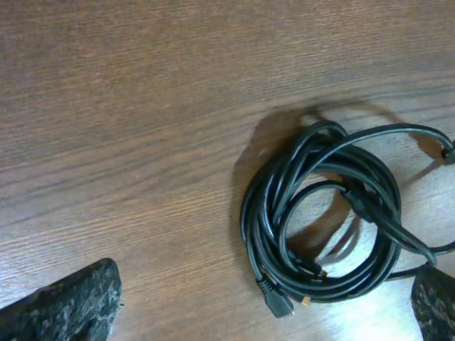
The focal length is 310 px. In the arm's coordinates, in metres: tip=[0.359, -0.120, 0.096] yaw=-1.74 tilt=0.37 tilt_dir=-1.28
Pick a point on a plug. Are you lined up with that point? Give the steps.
Plug: pixel (279, 303)
Spot straight below the gripper: (214, 176)
Error right in the picture ≈ 0.041 m
Error up in the picture ≈ -0.099 m
Picture right, in the arm's axes = (cos(yaw), sin(yaw)) = (cos(-1.74), sin(-1.74)) = (-0.168, -0.986)
Picture up, in the arm's axes = (-sin(yaw), cos(yaw)) = (0.986, -0.168)
Move = error right × picture right + error up × picture up = 0.041 × (-0.168, -0.986) + (-0.099) × (0.986, -0.168) = (-0.105, -0.024) m
Target = tip + move = (0.359, -0.120) + (-0.105, -0.024) = (0.254, -0.144) m
Length of the move = √((-0.105)² + (-0.024)²) = 0.108 m
Lined up (within 0.02 m)? 0.108 ≥ 0.02, so no
